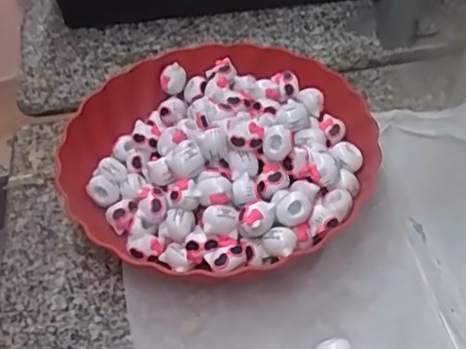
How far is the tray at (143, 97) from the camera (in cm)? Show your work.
Opposite edges: (55, 160), (381, 160)
Real size ≈ 26.2 cm
Apparent size = 381 - 55 = 326 px
Focal length ≈ 610 px
Depth = focal length * real size / apparent size = 610 * 26.2 / 326 = 49.0 cm
